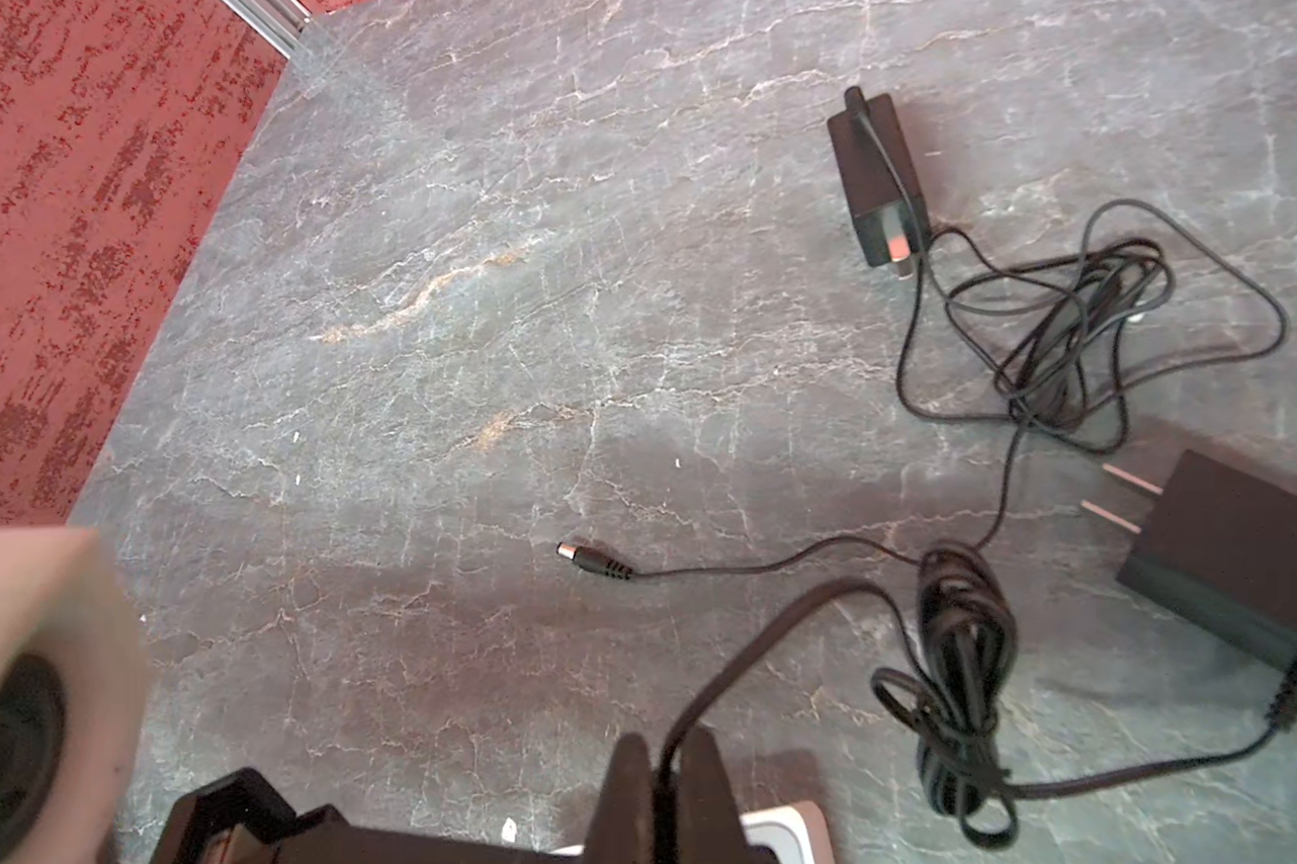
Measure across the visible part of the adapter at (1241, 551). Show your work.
Physical size ~ 3.9 cm
Edge pixels: (1206, 629), (1272, 483)
Apparent size = sqrt((1272 - 1206)**2 + (629 - 483)**2) = 160 px
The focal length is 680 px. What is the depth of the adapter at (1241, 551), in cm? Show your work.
Distance from the camera = focal length * physical size / apparent size = 680 * 3.9 / 160 = 16.6 cm
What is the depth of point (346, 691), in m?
0.33
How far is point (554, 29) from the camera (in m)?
0.45
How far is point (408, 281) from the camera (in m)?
0.42
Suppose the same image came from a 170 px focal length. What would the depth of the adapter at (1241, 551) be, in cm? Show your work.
Distance from the camera = focal length * physical size / apparent size = 170 * 3.9 / 160 = 4.1 cm
